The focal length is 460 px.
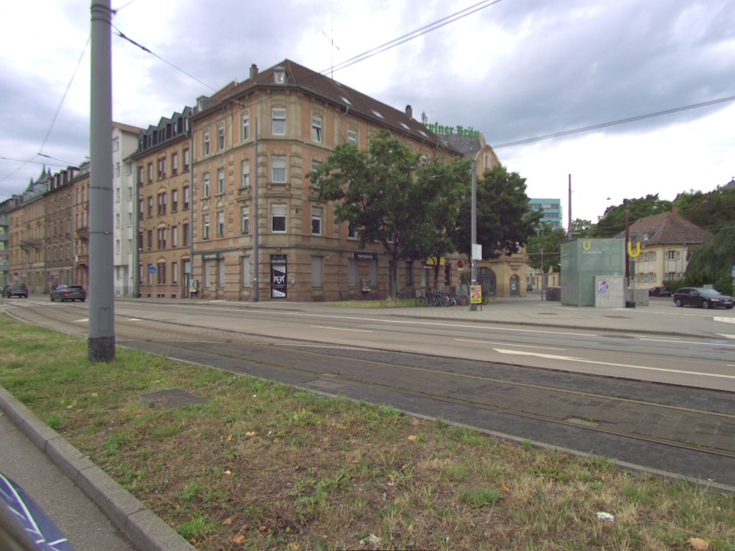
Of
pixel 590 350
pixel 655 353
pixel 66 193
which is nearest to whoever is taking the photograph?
pixel 655 353

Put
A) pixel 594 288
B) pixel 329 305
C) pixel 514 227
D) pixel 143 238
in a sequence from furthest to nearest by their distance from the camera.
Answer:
pixel 143 238
pixel 514 227
pixel 329 305
pixel 594 288

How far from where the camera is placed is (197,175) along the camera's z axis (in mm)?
40259

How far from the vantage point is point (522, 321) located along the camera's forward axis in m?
18.0

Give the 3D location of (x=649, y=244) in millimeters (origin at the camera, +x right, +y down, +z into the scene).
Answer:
(42777, -4634, 68024)

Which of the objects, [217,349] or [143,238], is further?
[143,238]

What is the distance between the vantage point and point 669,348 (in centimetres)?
1058

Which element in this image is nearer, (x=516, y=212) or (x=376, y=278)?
(x=516, y=212)

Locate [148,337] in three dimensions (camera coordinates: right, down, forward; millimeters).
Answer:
(-6225, 1718, 13274)

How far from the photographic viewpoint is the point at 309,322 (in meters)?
18.8

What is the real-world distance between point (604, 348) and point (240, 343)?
351 inches

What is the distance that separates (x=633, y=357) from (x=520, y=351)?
2248 mm

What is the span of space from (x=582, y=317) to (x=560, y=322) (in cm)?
251

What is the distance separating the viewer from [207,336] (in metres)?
13.4

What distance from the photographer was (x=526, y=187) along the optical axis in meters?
37.5

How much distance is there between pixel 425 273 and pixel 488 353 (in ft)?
121

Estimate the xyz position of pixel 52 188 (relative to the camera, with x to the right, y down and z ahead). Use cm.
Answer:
(-4726, -1270, 7048)

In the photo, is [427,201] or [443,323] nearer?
[443,323]

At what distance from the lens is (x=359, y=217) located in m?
29.4

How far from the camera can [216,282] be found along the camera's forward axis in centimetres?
3812

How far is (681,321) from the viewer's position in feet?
57.2

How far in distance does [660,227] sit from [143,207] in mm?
72176

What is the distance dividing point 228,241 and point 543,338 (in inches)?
1131
